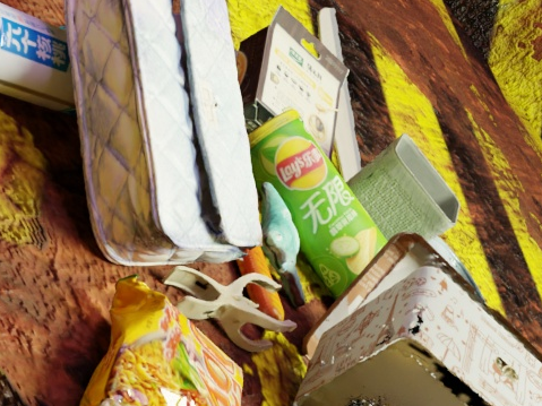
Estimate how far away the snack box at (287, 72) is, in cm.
103.0
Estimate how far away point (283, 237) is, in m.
0.835
